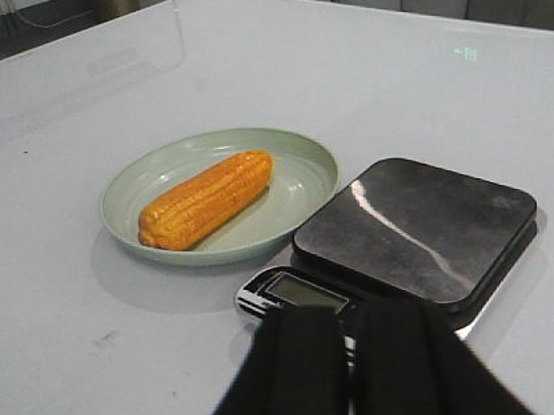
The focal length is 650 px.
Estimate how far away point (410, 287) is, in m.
0.40
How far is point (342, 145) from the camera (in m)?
0.65
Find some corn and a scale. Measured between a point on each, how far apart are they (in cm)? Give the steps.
Corn: at (205, 200), depth ≈ 50.6 cm
Scale: at (418, 224), depth ≈ 45.9 cm
Difference across the image ≈ 15.9 cm
Depth difference = 50.6 - 45.9 = 4.7 cm
Total distance = √(difference across the image² + depth difference²) = √(15.9² + 4.7²) = 16.6 cm
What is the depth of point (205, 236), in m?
0.52
